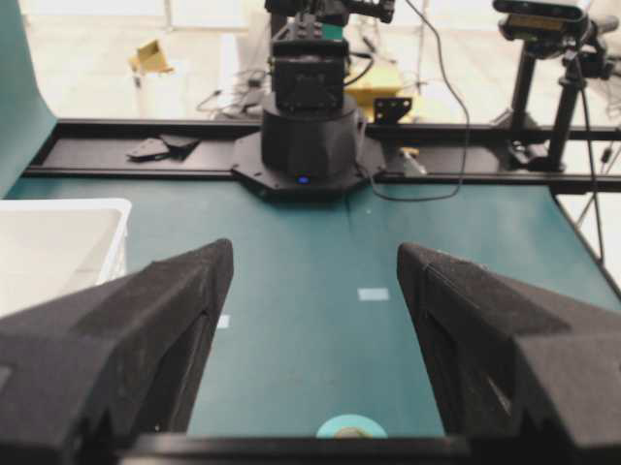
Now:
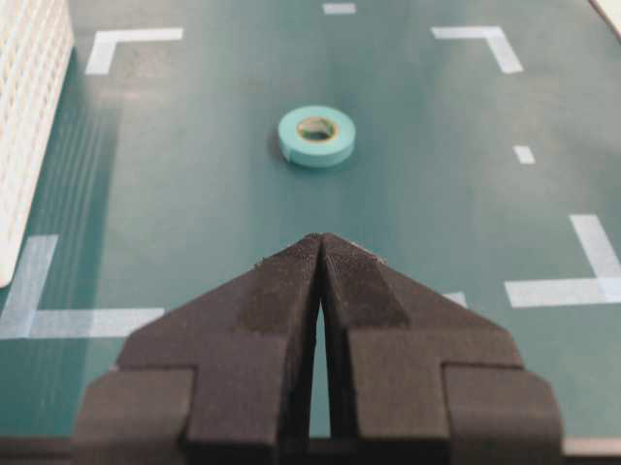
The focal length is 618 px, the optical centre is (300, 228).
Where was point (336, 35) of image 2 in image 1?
[370, 325]
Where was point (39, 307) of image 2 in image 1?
out of view
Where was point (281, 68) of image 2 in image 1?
[319, 363]
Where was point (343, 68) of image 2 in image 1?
[377, 364]
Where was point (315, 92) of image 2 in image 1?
[351, 392]
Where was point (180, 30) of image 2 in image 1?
[227, 318]
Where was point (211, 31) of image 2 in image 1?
[255, 319]
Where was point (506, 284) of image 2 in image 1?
out of view
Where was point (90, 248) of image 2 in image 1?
out of view
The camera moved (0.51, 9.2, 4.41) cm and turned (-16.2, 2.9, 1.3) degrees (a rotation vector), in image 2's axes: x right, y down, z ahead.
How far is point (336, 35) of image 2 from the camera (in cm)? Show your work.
Same point in image 1: (370, 325)
Lens distortion: small
Without the rotation = (370, 325) rotated by (16.2, -2.9, -1.3) degrees = (338, 148)
Disparity in y = 148 - 35 = 113 px
Pixels from centre = 148 - 228 = -80 px
Depth = (focal length × move down - pixels from centre × move ahead) / disparity = (618 × 9.2 - (-80) × 4.41) / 113 = (5685.6 - (-352.8)) / 113 = 6038.4 / 113 = 53.4 cm
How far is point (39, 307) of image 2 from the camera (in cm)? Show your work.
Same point in image 1: out of view, so can't triangulate
Estimated depth ≈ 33.4 cm
